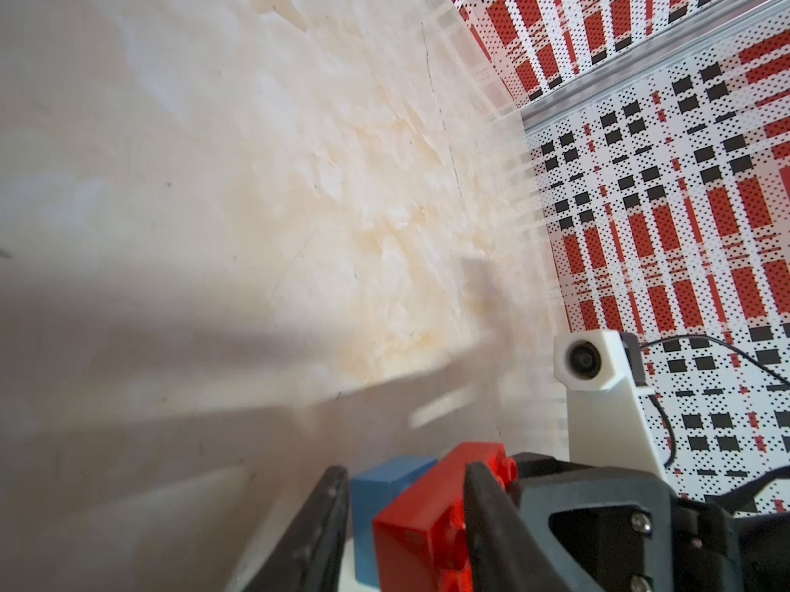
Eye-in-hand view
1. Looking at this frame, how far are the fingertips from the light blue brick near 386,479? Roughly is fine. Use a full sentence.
Measured at the fingertips, my distance to the light blue brick near 386,479 is 3 centimeters.
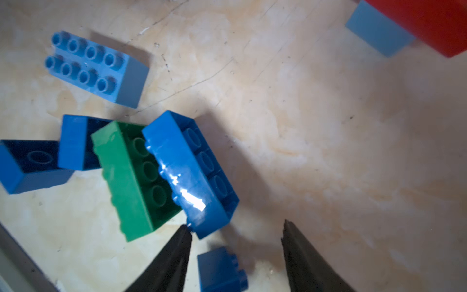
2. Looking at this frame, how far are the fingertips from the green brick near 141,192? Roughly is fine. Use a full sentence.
Measured at the fingertips, my distance to the green brick near 141,192 is 6 centimeters.
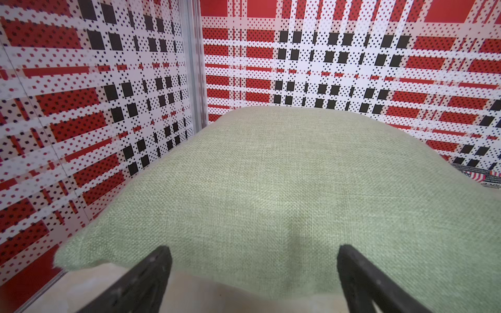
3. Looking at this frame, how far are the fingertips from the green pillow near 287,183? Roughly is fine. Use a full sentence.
Measured at the fingertips, my distance to the green pillow near 287,183 is 8 centimeters.
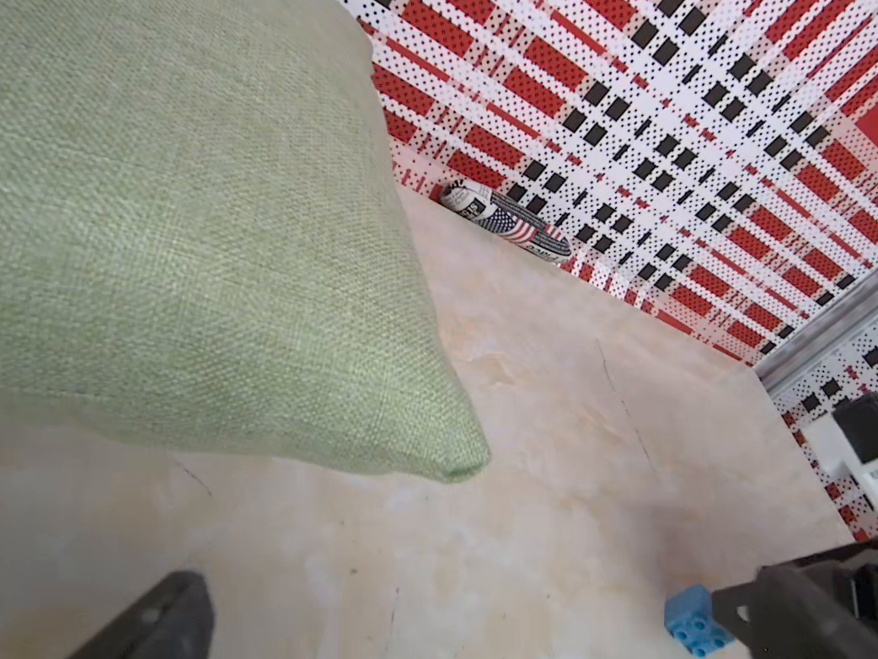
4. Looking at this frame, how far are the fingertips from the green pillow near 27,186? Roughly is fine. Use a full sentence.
Measured at the fingertips, my distance to the green pillow near 27,186 is 16 centimeters.
